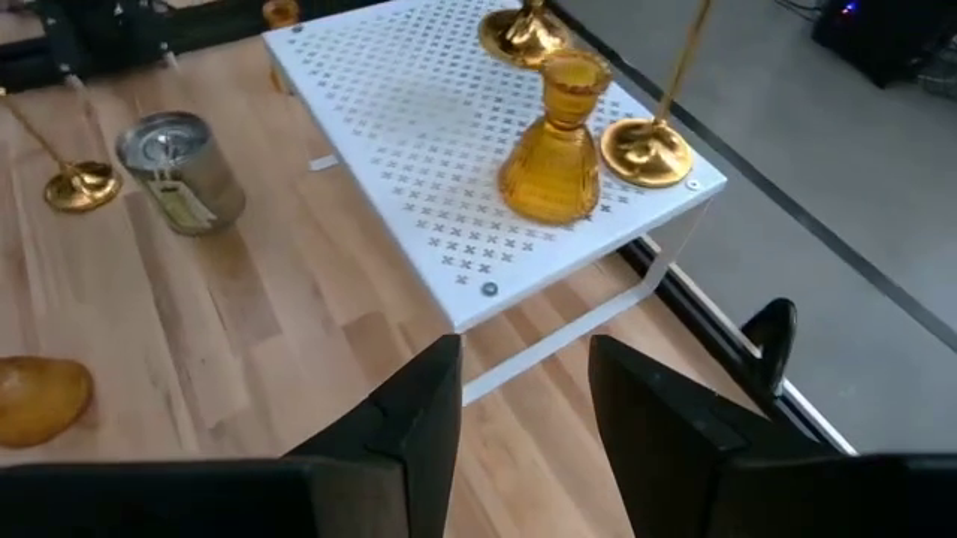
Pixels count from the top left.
The separation between the fingertips and the white perforated rack at (423,109) measures 30 cm.
The separation between the fingertips and the shiny gold candlestick at (524,35) measures 27 cm.
